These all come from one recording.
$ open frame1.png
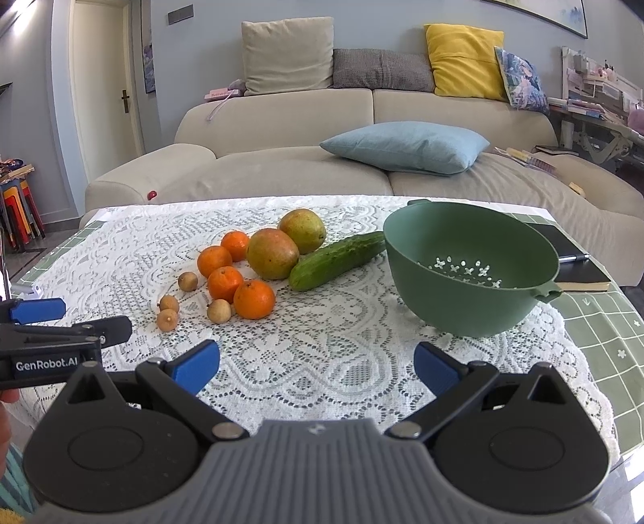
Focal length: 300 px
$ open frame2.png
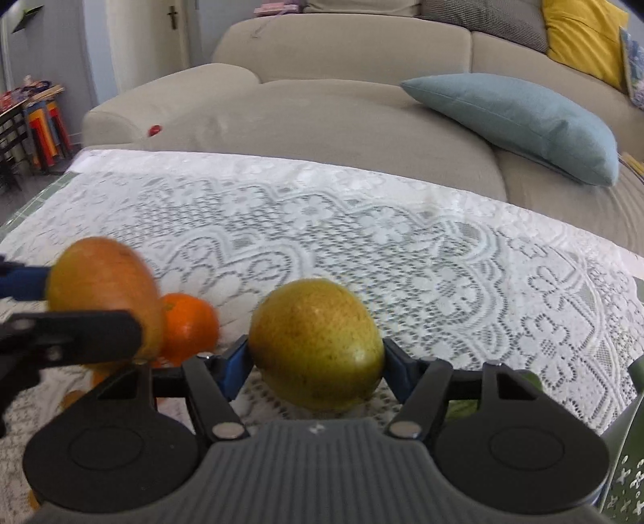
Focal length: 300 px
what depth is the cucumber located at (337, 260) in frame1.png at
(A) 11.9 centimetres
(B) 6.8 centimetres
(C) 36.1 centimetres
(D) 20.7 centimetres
(C)

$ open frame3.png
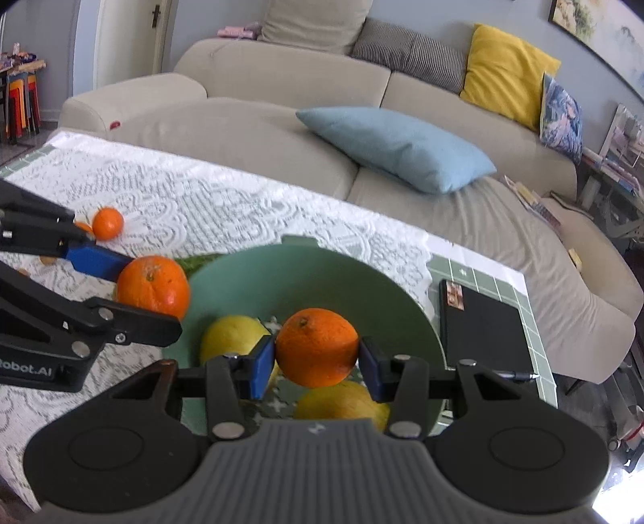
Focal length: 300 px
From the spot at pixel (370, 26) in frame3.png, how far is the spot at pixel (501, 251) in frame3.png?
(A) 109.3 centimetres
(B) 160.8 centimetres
(A)

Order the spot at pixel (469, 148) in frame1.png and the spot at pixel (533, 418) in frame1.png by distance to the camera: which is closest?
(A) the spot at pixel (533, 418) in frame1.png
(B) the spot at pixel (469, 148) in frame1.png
(A)

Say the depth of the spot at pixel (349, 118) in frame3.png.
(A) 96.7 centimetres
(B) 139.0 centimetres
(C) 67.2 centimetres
(C)

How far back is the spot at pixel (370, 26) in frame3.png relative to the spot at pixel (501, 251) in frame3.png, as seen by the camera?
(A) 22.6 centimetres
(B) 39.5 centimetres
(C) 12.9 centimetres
(B)

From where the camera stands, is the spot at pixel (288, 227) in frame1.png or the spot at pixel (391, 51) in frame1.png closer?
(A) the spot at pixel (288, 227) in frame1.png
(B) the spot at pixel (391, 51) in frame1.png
(A)

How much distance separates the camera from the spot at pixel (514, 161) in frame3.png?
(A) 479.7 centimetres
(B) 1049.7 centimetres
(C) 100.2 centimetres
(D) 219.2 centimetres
(C)

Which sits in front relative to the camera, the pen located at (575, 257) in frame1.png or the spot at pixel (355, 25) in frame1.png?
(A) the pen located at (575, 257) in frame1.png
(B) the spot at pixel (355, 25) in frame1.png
(A)

